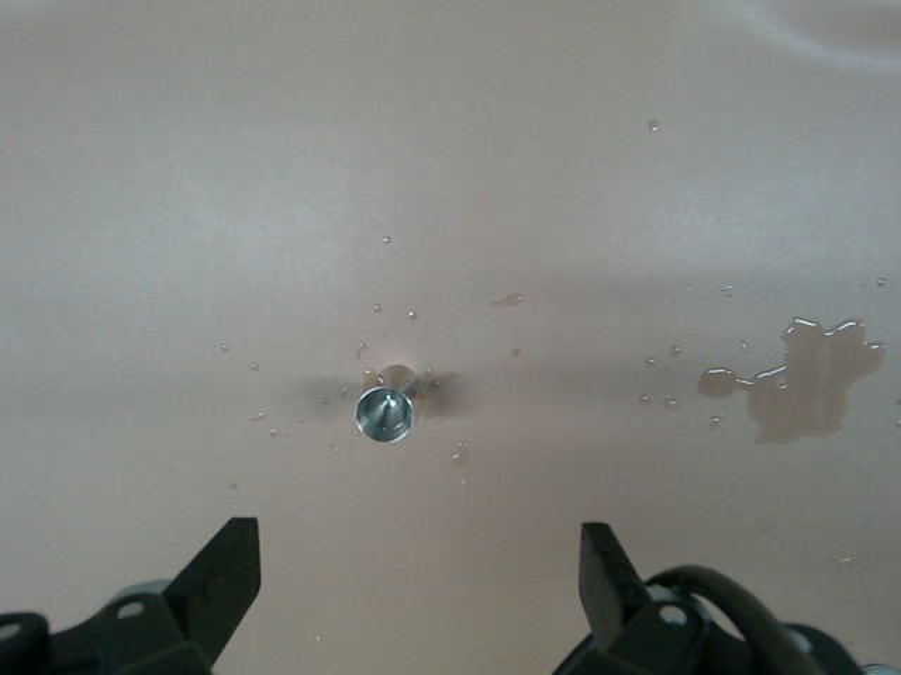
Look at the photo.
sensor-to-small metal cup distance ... 0.46 m
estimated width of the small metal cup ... 0.05 m
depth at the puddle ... 0.58 m
